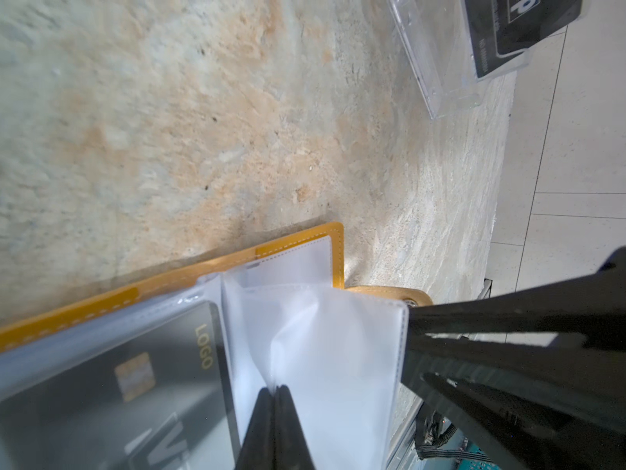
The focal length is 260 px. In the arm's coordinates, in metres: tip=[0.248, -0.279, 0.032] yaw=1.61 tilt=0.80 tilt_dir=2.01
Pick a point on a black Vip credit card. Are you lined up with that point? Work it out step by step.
Black Vip credit card: at (509, 25)
Spot straight below the gripper: (259, 383)
Gap right in the image ~ 0.174 m
Gap up in the image ~ 0.163 m
Image right, in the arm's axes = (cos(yaw), sin(yaw)) = (cos(1.61), sin(1.61)) = (-0.039, 0.999)
Image up, in the arm's axes = (-sin(yaw), cos(yaw)) = (-0.999, -0.039)
Move = gap right * image right + gap up * image up = 0.174 * (-0.039, 0.999) + 0.163 * (-0.999, -0.039) = (-0.170, 0.167) m
Goal = tip + move = (0.248, -0.279) + (-0.170, 0.167) = (0.078, -0.112) m
Length of the move = sqrt((-0.170)**2 + 0.167**2) = 0.238 m
Lined up (within 0.02 m)? 0.238 >= 0.02, so no
